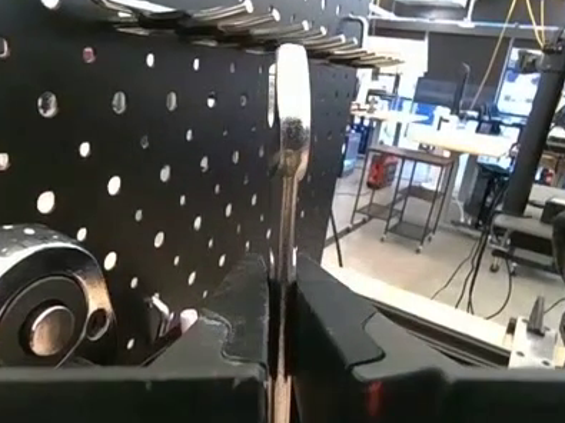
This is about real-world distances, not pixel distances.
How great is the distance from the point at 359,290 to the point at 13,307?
0.73 metres

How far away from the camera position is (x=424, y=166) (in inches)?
159.69

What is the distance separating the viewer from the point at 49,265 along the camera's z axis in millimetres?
92

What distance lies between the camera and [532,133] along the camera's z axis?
42.52 inches

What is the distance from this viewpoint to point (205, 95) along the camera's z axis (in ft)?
0.57

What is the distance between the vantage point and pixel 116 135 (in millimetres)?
135

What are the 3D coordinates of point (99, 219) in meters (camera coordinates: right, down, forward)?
(-0.056, 0.002, 0.138)

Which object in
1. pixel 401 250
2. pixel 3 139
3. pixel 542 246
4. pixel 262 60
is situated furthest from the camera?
pixel 401 250

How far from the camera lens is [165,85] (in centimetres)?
14.9

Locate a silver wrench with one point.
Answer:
[288, 185]

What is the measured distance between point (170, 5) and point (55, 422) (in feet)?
0.44

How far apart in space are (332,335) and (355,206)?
4.03 meters

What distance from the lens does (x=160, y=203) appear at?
165 mm

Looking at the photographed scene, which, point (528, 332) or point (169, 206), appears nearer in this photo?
point (169, 206)

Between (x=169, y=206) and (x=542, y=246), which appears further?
(x=542, y=246)

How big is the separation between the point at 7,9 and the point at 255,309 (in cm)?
8.3

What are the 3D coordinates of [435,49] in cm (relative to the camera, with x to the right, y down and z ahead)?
(168.9, -180.9, 526.6)

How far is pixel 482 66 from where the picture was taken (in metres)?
5.17
